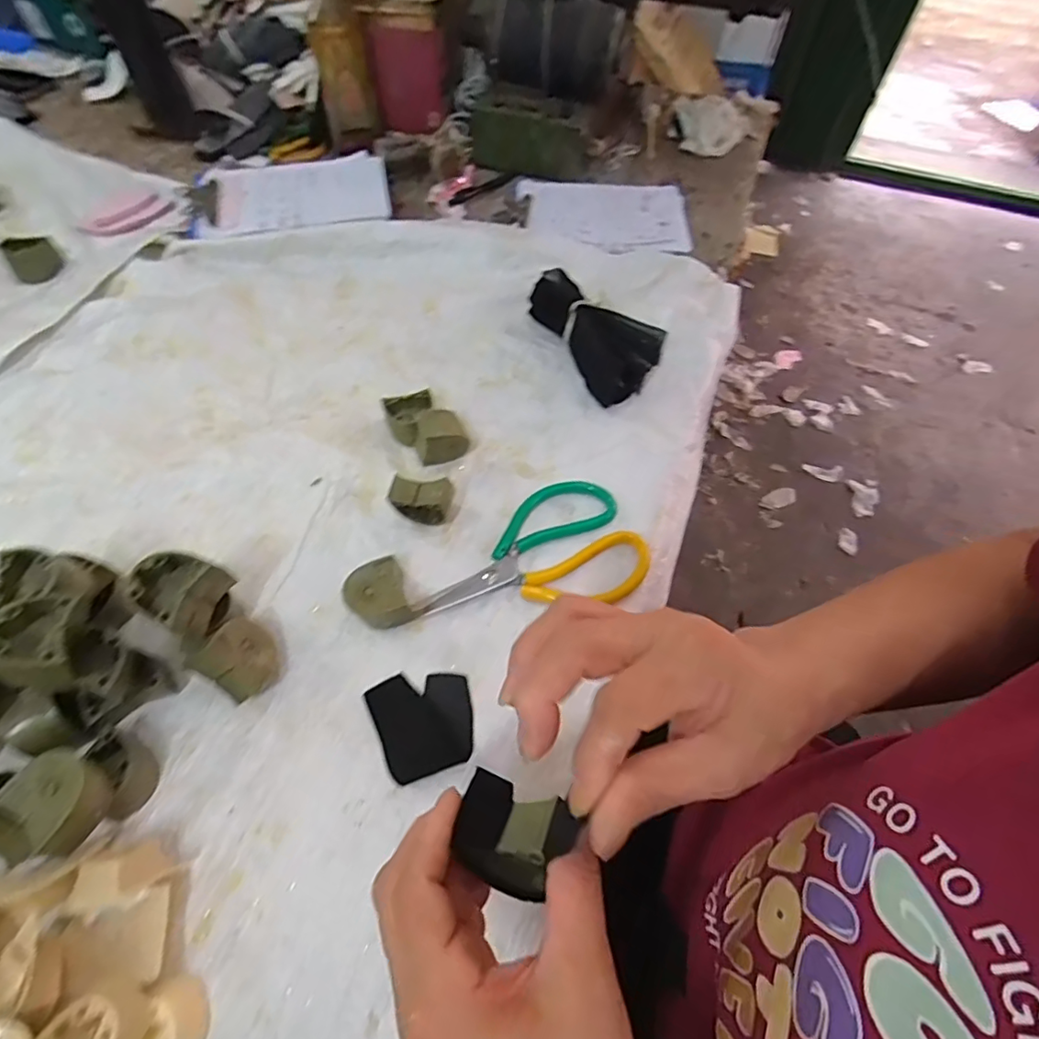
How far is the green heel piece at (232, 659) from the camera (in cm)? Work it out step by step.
Endpoints: (188, 668), (267, 626)
Actual size ~ 6.0 cm
Apparent size = sqrt((267 - 188)**2 + (668 - 626)**2) = 89 px
Focal length ~ 550 px
Distance = focal length * actual size / apparent size = 550 * 6.0 / 89 = 37.1 cm
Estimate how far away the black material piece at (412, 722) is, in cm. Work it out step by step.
Endpoints: (399, 674), (434, 774)
Actual size ~ 7.1 cm
Apparent size = sqrt((434 - 399)**2 + (774 - 674)**2) = 106 px
Distance = focal length * actual size / apparent size = 550 * 7.1 / 106 = 36.8 cm
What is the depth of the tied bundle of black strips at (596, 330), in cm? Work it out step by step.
Endpoints: (531, 292), (655, 367)
Actual size ~ 14.3 cm
Apparent size = sqrt((655 - 531)**2 + (367 - 292)**2) = 145 px
Distance = focal length * actual size / apparent size = 550 * 14.3 / 145 = 54.2 cm
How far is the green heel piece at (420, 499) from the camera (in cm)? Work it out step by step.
Endpoints: (387, 497), (453, 497)
Actual size ~ 5.3 cm
Apparent size = 453 - 387 = 66 px
Distance = focal length * actual size / apparent size = 550 * 5.3 / 66 = 44.2 cm
